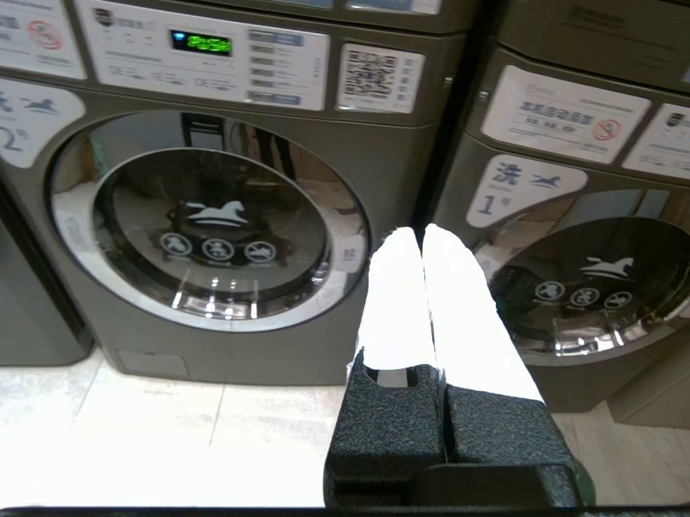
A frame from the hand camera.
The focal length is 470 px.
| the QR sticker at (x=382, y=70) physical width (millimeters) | 101 |
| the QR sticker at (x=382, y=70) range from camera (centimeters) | 59.6 |
